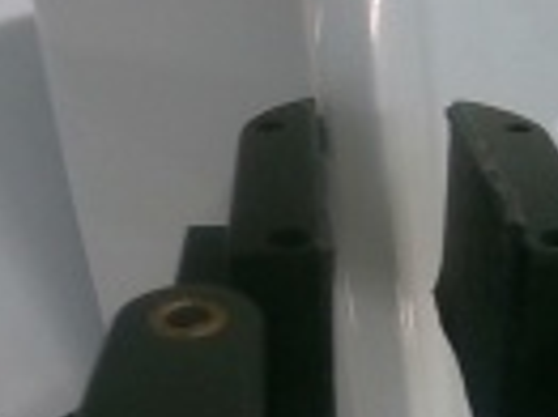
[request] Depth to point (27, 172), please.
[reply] ~6.7 in
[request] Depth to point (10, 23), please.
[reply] ~7.0 in
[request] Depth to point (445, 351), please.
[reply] ~5.2 in
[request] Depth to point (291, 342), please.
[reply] ~3.3 in
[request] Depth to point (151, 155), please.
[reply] ~6.4 in
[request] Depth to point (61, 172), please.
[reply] ~6.9 in
